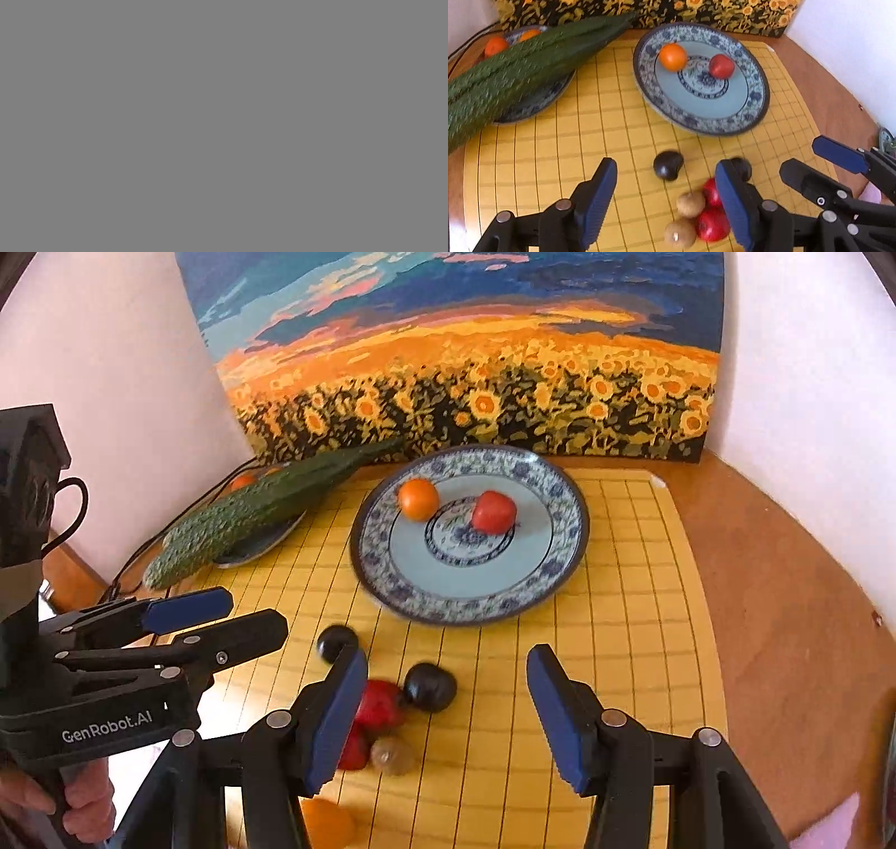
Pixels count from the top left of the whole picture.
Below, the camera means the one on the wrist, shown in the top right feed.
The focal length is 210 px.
Between the long green bitter gourd seen at (516, 82) and the red fruit seen at (721, 65), the more distant from the lens is the red fruit.
From where the picture was taken, the dark fruit seen at (667, 165) is about 0.177 metres away.
Looking through the camera, the blue-patterned plate seen at (744, 121) is about 0.230 metres away.
The dark fruit seen at (667, 165) is approximately 0.024 metres in width.
The long green bitter gourd seen at (516, 82) lies at a distance from the red fruit seen at (721, 65) of about 0.220 metres.
